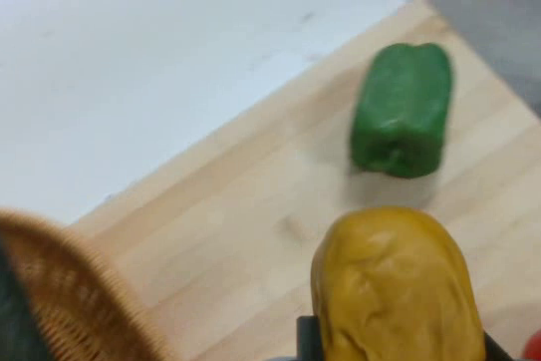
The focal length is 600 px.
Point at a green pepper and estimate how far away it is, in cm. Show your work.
Pixel: (403, 108)
Opposite edges: (390, 176), (413, 45)
Span in pixels = √((413 - 390)² + (176 - 45)²) = 133 px
Actual span ≈ 8.7 cm
Distance from the camera = focal length × actual span / span in pixels = 600 × 8.7 / 133 = 39.2 cm
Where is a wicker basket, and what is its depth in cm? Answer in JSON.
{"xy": [77, 329], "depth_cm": 41.3}
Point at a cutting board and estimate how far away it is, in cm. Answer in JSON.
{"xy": [236, 229], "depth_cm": 44.4}
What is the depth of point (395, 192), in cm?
43.7
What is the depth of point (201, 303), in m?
0.428
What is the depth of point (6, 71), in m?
0.520
